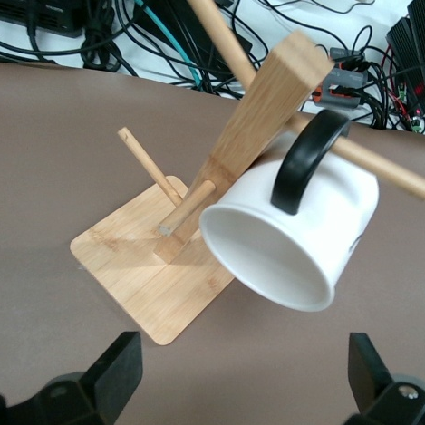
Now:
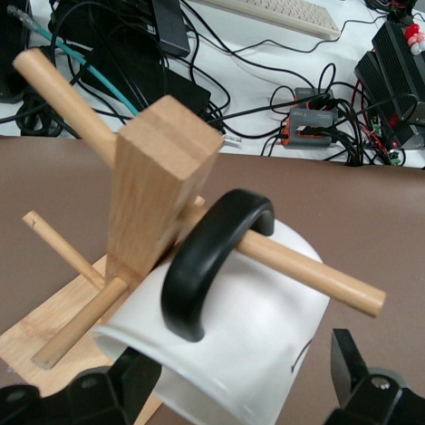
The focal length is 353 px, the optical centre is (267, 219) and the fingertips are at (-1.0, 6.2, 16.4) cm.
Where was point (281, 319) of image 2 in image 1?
[347, 208]
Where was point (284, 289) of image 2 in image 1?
[349, 189]
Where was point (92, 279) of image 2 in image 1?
[167, 190]
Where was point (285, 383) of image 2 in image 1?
[344, 259]
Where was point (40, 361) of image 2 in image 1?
[165, 227]
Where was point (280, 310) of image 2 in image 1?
[346, 202]
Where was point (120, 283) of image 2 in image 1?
[210, 184]
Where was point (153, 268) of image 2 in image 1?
[247, 169]
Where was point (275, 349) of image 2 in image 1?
[342, 229]
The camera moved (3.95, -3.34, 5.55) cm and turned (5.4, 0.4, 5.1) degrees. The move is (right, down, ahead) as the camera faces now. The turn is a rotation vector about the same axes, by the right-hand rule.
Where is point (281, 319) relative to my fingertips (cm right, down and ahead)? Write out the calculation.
Same point in image 1: (347, 208)
Lens distortion: small
Without the rotation = (347, 208) rotated by (-5.4, -0.4, -5.1) degrees = (345, 234)
Disparity in y = 234 - 319 = -85 px
Pixels from centre = 234 - 219 = 15 px
Depth = (focal length · move down - pixels from centre · move ahead) / disparity = (353 · (-3.34) - 15 · 5.55) / (-85) = (-1179.02 - 83.25) / (-85) = -1262.27 / (-85) = 14.9 cm
Right of the camera = (x - centre x) · depth / focal length = (281 - 267) · 14.9 / 353 = 0.6 cm
Down from the camera = (y - centre y) · depth / focal length = (319 - 219) · 14.9 / 353 = 4.2 cm
From the fingertips = (right, down, depth) - fingertips = (0.6, 4.2, 14.9) - (-1.0, 6.2, 16.4) = (1.6, -2.0, -1.5) cm
If I closed now, would that point be between the fingertips? no
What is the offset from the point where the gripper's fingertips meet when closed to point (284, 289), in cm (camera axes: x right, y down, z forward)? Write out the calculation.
Same point in image 1: (349, 189)
Lens distortion: small
Without the rotation = (349, 189) rotated by (-5.4, -0.4, -5.1) degrees = (345, 215)
Disparity in y = 215 - 289 = -74 px
Pixels from centre = 215 - 219 = -4 px
Depth = (focal length · move down - pixels from centre · move ahead) / disparity = (353 · (-3.34) - (-4) · 5.55) / (-74) = (-1179.02 - (-22.2)) / (-74) = -1156.82 / (-74) = 15.6 cm
Right of the camera = (x - centre x) · depth / focal length = (284 - 267) · 15.6 / 353 = 0.8 cm
Down from the camera = (y - centre y) · depth / focal length = (289 - 219) · 15.6 / 353 = 3.1 cm
From the fingertips = (right, down, depth) - fingertips = (0.8, 3.1, 15.6) - (-1.0, 6.2, 16.4) = (1.8, -3.1, -0.8) cm
If I closed now, would that point be between the fingertips? no
